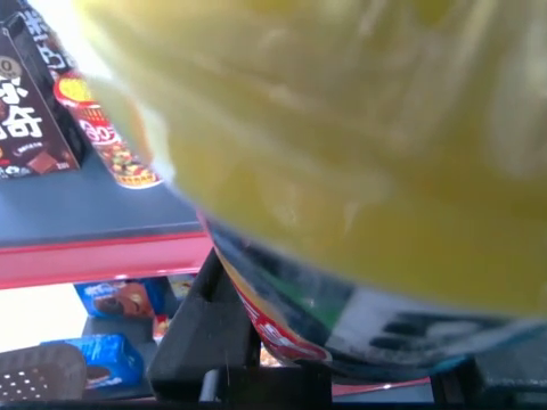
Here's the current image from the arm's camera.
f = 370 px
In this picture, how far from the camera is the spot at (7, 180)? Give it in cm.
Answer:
~41.0 cm
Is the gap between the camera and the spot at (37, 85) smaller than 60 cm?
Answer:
yes
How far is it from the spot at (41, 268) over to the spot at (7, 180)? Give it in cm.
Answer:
~11.9 cm
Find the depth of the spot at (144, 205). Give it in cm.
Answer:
~37.5 cm
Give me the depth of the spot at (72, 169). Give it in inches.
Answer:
~16.4 in
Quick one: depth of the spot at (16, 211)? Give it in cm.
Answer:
~37.8 cm
